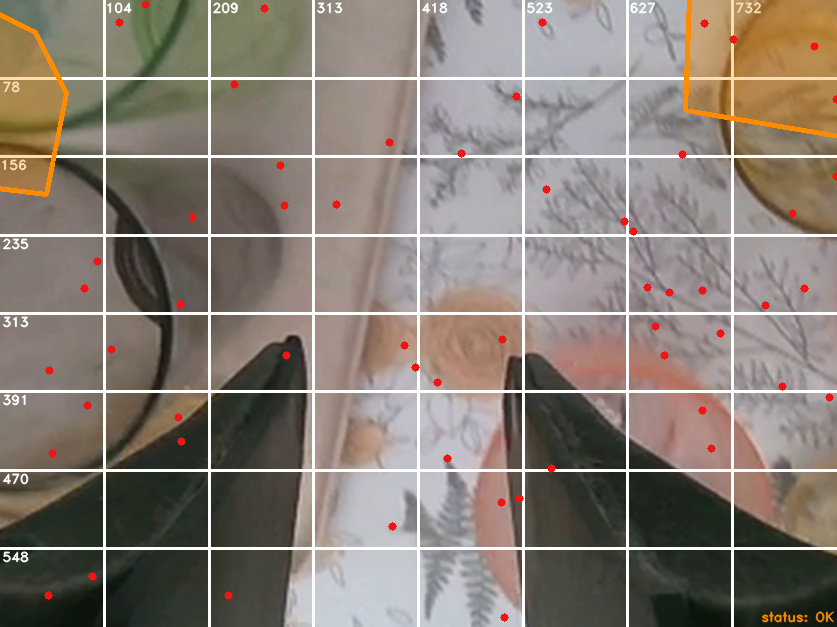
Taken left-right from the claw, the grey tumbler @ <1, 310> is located 4 inches to the left.
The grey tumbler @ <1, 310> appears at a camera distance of 10 inches.
